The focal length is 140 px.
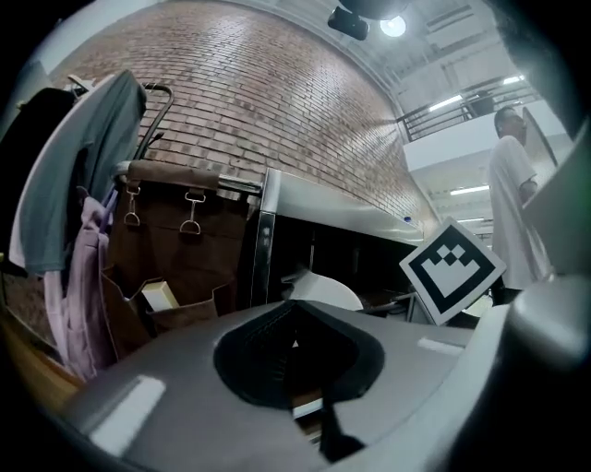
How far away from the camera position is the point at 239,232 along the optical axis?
0.228 m

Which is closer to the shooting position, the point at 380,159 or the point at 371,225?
the point at 371,225

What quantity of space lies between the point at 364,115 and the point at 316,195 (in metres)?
1.991

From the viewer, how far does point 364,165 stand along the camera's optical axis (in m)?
1.177

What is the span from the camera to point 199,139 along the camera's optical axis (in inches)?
20.71

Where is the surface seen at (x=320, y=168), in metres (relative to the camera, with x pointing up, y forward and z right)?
(0.444, 0.891, 0.175)

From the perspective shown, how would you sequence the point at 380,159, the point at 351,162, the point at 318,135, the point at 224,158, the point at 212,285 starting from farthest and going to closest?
the point at 380,159, the point at 351,162, the point at 318,135, the point at 224,158, the point at 212,285

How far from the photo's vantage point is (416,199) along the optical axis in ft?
6.890

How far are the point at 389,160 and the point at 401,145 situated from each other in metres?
1.110

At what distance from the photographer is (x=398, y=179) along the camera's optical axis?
5.356ft

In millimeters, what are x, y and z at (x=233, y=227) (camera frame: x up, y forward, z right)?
(10, 223, -104)

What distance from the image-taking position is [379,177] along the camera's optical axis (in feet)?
4.339

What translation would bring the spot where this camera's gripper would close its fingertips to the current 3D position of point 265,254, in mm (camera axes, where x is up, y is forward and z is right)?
(21, 93, -52)

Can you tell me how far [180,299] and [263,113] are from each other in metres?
0.995

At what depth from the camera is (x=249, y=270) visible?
0.202 metres

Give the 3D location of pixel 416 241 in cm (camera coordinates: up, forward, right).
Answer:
(-3.2, 46.4, 49.2)

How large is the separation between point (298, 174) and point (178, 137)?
0.673m

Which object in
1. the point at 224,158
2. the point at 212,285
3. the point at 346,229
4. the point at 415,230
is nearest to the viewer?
the point at 212,285

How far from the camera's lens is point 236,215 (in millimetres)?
228

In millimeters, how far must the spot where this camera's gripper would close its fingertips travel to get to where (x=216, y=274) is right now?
165

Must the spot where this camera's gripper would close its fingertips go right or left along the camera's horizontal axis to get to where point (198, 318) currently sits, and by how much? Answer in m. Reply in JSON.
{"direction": "left", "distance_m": 0.131}

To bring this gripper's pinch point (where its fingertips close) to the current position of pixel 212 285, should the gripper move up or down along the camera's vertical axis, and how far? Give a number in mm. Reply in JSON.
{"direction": "down", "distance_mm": 31}

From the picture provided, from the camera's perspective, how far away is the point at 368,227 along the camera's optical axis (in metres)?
0.315

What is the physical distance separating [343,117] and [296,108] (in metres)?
0.594

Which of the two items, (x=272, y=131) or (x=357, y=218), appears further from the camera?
(x=272, y=131)

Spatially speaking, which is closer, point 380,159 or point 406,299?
point 406,299

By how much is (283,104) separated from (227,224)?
104.6cm
